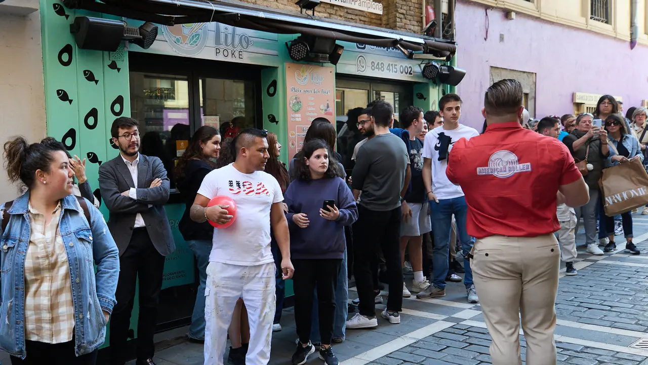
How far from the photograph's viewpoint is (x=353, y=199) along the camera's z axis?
4996 millimetres

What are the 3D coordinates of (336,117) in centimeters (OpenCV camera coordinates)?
(19, -94, 816)

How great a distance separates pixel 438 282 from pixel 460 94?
4.97 meters

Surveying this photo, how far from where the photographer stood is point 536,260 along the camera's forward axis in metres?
3.27

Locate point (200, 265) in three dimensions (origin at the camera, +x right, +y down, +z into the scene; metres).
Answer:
(-1.22, 0.82, 5.52)

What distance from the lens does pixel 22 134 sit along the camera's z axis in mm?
4738

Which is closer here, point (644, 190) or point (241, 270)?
point (241, 270)

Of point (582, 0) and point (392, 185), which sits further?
point (582, 0)

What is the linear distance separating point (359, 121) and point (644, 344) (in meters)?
4.01

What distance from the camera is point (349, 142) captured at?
830cm

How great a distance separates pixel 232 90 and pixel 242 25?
1180mm

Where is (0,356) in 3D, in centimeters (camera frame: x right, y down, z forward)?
(-260, 139, 449)

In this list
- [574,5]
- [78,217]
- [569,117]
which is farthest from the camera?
[574,5]

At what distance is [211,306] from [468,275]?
11.8 feet

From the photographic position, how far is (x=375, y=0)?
29.6 feet

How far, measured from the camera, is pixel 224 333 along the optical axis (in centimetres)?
405

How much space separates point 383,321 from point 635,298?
2.99m

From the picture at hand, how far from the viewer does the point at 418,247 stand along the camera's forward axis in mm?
7090

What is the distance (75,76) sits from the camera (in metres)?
4.97

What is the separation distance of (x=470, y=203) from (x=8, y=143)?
2.87m

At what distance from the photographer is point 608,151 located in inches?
337

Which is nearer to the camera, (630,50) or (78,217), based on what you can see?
(78,217)

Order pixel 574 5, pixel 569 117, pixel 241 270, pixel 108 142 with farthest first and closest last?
pixel 574 5
pixel 569 117
pixel 108 142
pixel 241 270
